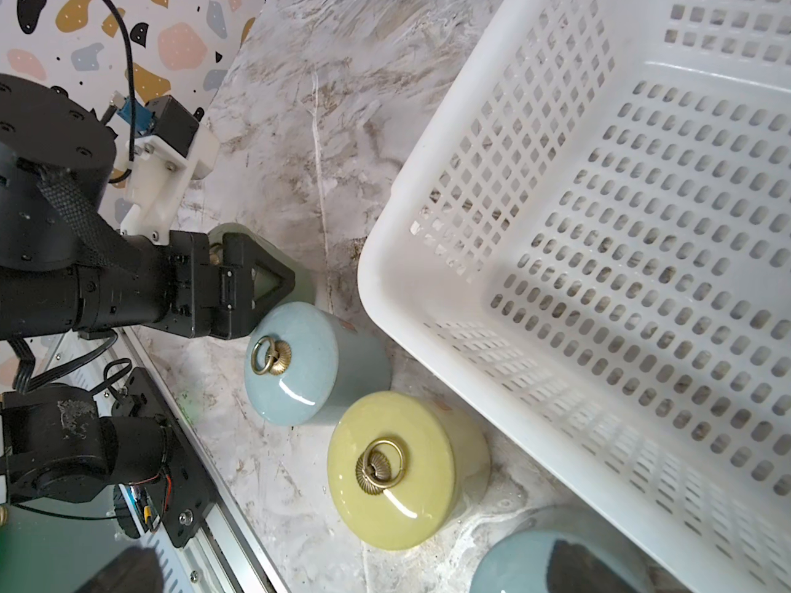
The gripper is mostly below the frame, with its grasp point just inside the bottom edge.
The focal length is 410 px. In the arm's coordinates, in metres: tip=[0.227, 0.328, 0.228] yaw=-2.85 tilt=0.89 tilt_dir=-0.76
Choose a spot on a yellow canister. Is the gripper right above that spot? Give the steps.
Yellow canister: at (408, 449)
Where the gripper would land: (528, 498)
Offset right in the picture ≈ -0.040 m
Offset up in the picture ≈ 0.027 m
Picture right, in the arm's axes = (cos(yaw), sin(yaw)) = (cos(-2.85), sin(-2.85)) = (-0.958, -0.287)
Picture up, in the arm's axes = (-sin(yaw), cos(yaw)) = (0.287, -0.958)
Move = offset right × picture right + offset up × picture up = -0.040 × (-0.958, -0.287) + 0.027 × (0.287, -0.958) = (0.046, -0.014) m
Target = tip + move = (0.227, 0.328) + (0.046, -0.014) = (0.273, 0.314) m
Length of the move = √(0.046² + (-0.014)²) = 0.048 m
Lined up (within 0.02 m)? 0.048 ≥ 0.02, so no
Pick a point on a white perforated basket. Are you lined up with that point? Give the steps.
White perforated basket: at (662, 244)
Where the gripper would land: (528, 498)
Offset right in the picture ≈ 0.091 m
Offset up in the picture ≈ 0.141 m
Picture right, in the arm's axes = (cos(yaw), sin(yaw)) = (cos(-2.85), sin(-2.85)) = (-0.958, -0.287)
Picture up, in the arm's axes = (-sin(yaw), cos(yaw)) = (0.287, -0.958)
Move = offset right × picture right + offset up × picture up = 0.091 × (-0.958, -0.287) + 0.141 × (0.287, -0.958) = (-0.047, -0.161) m
Target = tip + move = (0.227, 0.328) + (-0.047, -0.161) = (0.180, 0.167) m
Length of the move = √((-0.047)² + (-0.161)²) = 0.168 m
Lined up (within 0.02 m)? 0.168 ≥ 0.02, so no
